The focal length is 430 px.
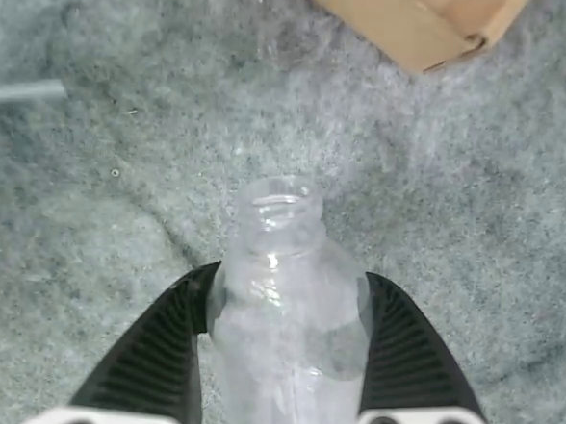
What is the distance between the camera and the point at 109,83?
163mm

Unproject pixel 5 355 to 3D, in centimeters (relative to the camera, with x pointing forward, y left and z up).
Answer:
(18.3, 11.4, -5.9)

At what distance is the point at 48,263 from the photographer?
175 mm

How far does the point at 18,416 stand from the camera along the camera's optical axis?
0.620 ft

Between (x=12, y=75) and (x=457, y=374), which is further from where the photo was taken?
(x=12, y=75)

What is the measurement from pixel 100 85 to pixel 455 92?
133 millimetres

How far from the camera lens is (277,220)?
4.78 inches

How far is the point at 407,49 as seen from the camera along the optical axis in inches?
5.53

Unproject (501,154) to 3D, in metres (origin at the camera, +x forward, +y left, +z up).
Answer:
(0.169, -0.086, 0.023)

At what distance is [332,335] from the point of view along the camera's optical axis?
11.8cm

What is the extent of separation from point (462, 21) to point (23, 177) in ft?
0.526

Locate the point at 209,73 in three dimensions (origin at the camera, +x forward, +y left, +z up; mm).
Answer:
(162, 27, 51)

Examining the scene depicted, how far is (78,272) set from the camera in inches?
6.92

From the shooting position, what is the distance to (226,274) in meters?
0.123

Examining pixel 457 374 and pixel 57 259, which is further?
pixel 57 259

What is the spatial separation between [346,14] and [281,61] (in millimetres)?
28

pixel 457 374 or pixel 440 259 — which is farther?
pixel 440 259

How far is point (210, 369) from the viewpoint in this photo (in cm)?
17.0

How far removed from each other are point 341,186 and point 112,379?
0.361 ft

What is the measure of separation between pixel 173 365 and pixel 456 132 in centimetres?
13.3

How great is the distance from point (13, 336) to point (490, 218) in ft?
0.655
